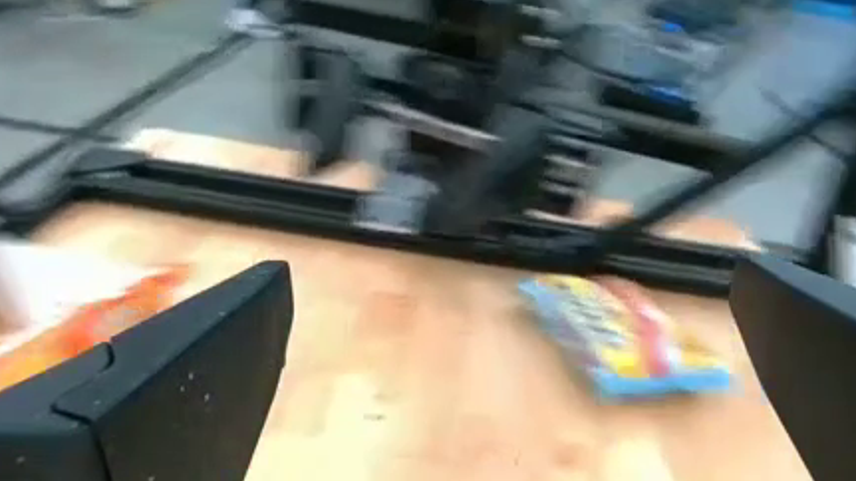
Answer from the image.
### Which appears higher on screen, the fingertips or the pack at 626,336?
The fingertips.

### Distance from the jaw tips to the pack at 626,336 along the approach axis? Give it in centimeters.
31 cm.

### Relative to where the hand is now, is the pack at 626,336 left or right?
Right.

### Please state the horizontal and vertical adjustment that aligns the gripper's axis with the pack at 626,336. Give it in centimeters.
12 cm to the right, 23 cm down.

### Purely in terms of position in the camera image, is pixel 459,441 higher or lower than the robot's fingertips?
Lower.

